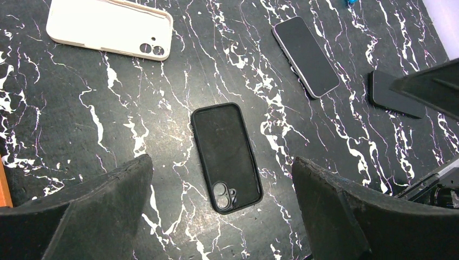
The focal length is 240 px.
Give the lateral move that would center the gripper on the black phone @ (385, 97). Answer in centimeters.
right 31.3 centimeters

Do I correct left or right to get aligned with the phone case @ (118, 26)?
left

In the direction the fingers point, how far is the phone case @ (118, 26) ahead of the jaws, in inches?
9.2 inches

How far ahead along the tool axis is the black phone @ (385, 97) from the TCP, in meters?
0.258 meters

